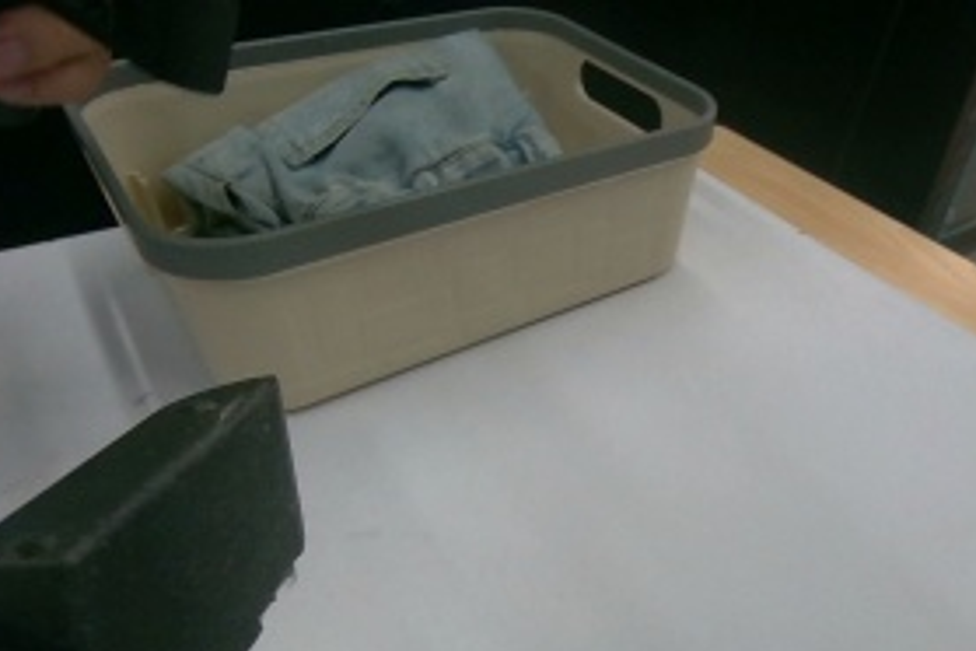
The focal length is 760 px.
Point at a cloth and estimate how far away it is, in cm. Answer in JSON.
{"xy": [421, 124], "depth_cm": 37.5}
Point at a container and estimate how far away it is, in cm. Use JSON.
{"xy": [330, 302], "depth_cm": 29.8}
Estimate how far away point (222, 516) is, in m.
0.08
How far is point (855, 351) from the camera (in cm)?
38.7
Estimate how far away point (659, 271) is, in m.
0.42
